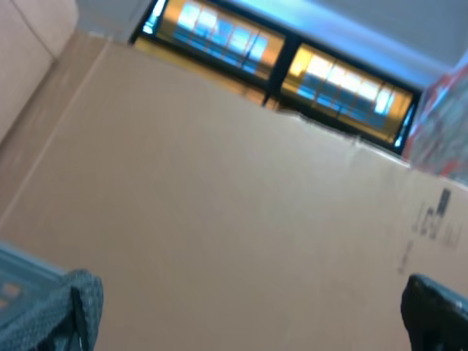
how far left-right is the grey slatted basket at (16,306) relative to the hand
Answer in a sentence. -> The off-center distance of the grey slatted basket from the gripper centerline is 50 mm left.
